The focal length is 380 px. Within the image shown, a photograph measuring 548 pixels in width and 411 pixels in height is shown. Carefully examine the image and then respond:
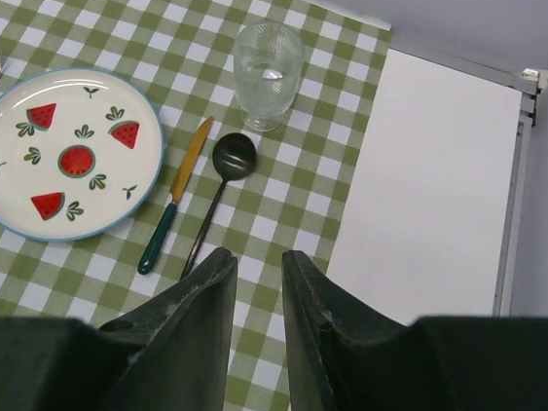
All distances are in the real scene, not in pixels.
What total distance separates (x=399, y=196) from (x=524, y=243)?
163 millimetres

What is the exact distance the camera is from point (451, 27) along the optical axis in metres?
0.51

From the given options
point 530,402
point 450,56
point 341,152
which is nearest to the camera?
point 530,402

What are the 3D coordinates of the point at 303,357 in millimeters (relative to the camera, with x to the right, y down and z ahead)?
(6, 32, 80)

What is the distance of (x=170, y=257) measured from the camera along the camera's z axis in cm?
40.7

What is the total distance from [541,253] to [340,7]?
0.40 meters

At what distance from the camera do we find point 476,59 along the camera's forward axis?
535mm

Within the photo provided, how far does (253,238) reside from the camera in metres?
0.42

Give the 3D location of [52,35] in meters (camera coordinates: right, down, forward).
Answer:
(-0.278, -0.213, 0.469)

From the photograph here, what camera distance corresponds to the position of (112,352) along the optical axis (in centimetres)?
3.8

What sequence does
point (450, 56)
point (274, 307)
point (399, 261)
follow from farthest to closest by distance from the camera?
point (450, 56)
point (399, 261)
point (274, 307)

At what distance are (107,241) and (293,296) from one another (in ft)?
1.17

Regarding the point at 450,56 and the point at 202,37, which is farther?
the point at 450,56

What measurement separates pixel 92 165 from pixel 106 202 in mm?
48

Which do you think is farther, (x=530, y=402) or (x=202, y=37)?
(x=202, y=37)

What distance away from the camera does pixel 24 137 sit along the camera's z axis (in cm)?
42.0

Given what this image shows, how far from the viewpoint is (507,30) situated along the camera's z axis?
487 mm

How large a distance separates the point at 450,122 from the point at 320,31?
20.6cm

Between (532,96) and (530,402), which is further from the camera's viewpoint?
(532,96)

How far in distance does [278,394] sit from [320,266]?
13.7 cm

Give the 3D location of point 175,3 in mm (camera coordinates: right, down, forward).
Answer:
(-130, -267, 500)

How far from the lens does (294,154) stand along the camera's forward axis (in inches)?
17.92

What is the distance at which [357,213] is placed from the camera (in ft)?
1.45
